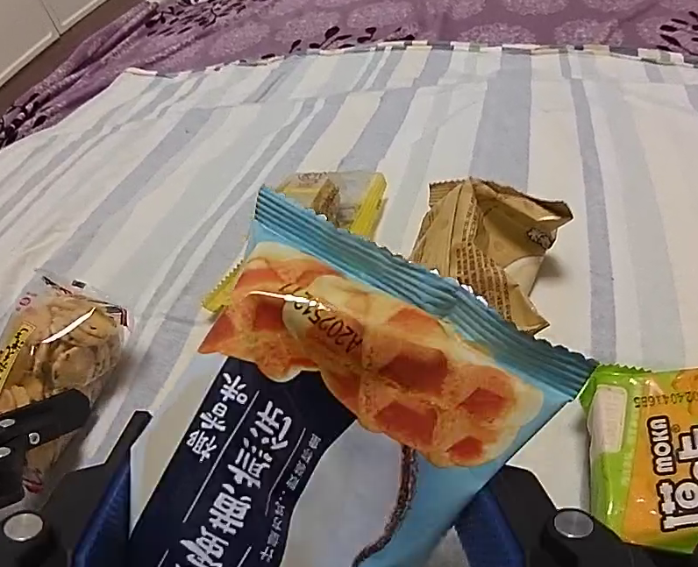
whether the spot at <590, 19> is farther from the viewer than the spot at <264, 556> yes
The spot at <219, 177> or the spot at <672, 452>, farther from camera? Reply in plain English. It's the spot at <219, 177>.
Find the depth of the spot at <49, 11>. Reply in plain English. About 78.7 cm.
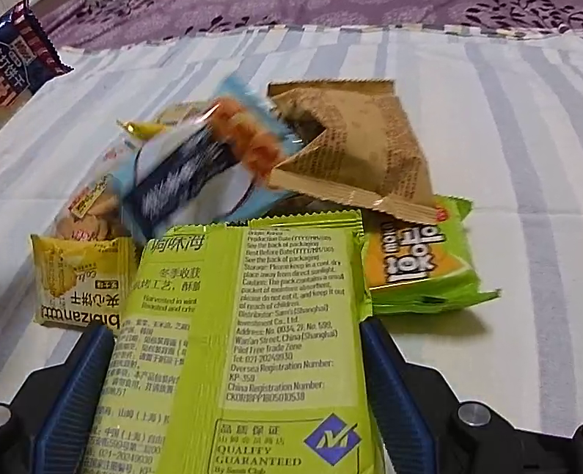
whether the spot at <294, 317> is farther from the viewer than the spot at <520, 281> no
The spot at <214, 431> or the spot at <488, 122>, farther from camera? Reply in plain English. It's the spot at <488, 122>.
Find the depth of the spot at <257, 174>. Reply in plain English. About 21.9 cm.
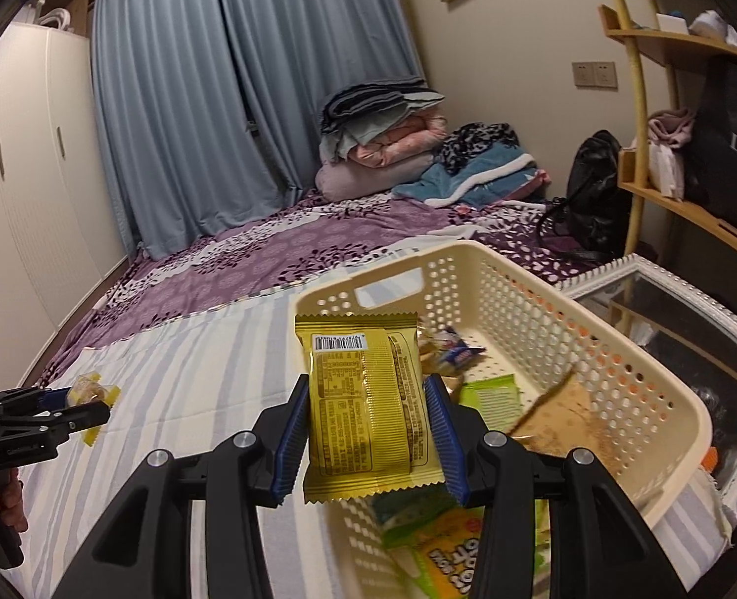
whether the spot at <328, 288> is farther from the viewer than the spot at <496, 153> no
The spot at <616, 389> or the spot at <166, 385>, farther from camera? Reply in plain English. It's the spot at <166, 385>.
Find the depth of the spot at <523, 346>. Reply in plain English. About 25.0 cm.
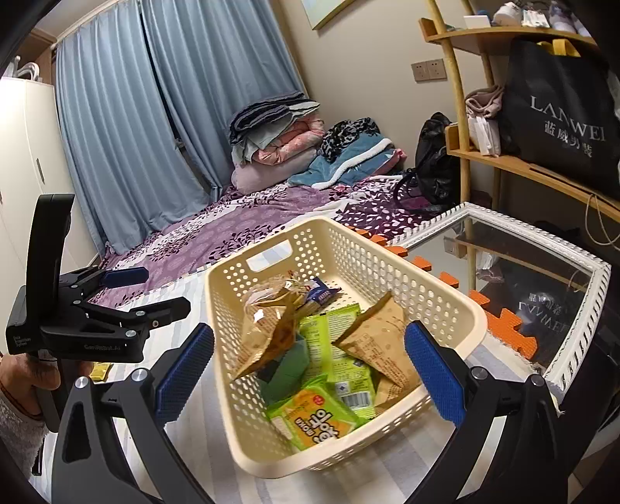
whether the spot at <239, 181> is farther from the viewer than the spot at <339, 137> yes
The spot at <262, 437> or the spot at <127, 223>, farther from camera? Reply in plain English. It's the spot at <127, 223>.
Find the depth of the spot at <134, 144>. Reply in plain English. About 114.0 cm.
